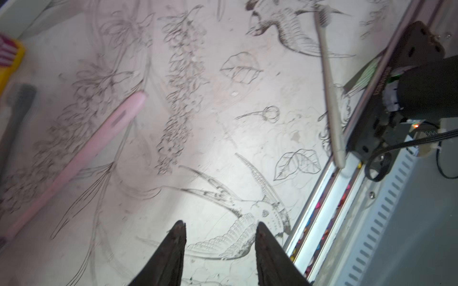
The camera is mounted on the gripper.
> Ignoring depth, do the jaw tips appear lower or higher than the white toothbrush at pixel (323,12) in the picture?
lower
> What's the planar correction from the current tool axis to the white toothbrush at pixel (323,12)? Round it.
right 13 cm; up 13 cm
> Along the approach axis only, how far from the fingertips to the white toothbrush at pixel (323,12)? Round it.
19 cm
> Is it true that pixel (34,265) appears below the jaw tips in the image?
yes
